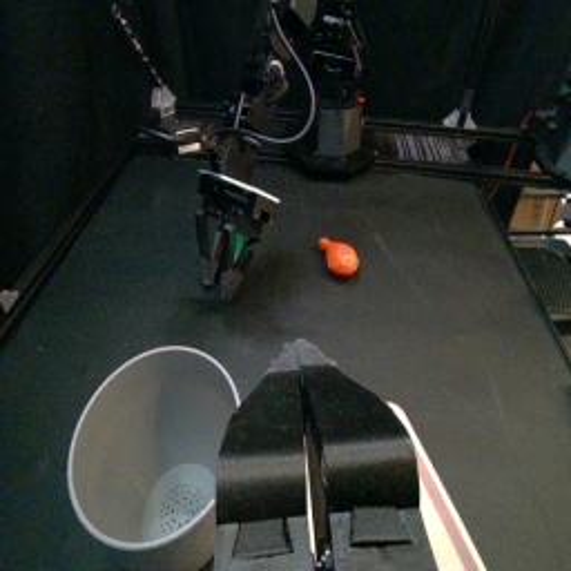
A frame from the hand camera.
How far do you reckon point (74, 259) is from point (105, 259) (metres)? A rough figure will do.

Roughly 0.05 meters.

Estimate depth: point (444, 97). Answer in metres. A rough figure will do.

Roughly 0.87 meters.

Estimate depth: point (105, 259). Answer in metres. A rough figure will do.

Roughly 0.54 meters.

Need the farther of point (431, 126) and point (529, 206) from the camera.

Point (529, 206).

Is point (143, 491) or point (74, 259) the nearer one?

Point (143, 491).

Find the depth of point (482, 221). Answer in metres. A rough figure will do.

Roughly 0.61 meters.

